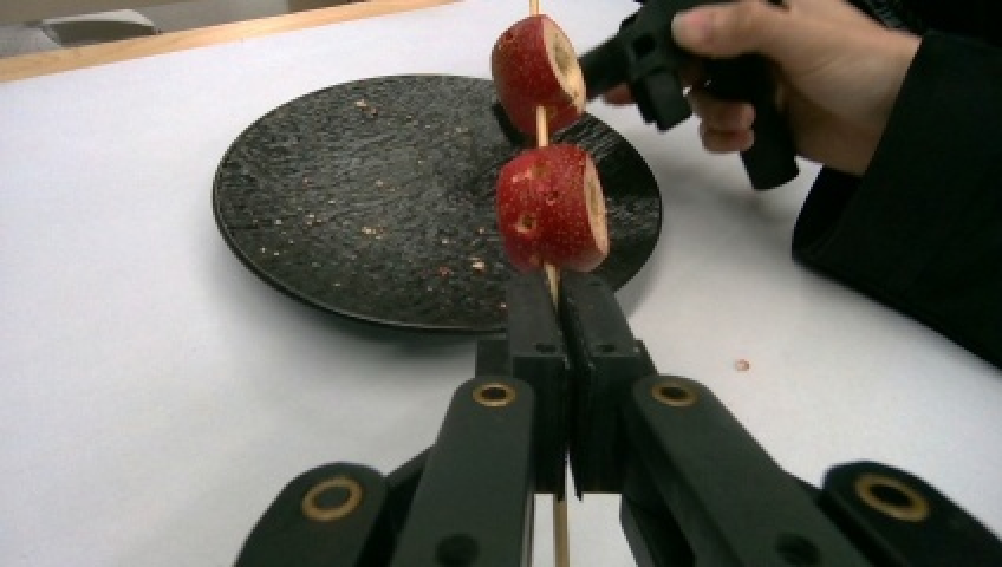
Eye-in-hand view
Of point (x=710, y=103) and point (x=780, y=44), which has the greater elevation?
Point (x=780, y=44)
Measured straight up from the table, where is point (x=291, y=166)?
About 1.7 cm
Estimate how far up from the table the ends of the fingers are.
About 7.8 cm
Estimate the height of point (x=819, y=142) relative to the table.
About 5.1 cm
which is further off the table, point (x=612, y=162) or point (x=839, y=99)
Point (x=839, y=99)
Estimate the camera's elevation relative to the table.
About 16.2 cm
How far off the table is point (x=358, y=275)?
About 1.6 cm
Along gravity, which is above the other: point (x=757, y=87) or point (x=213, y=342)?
Point (x=757, y=87)
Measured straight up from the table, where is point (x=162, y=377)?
About 0.0 cm
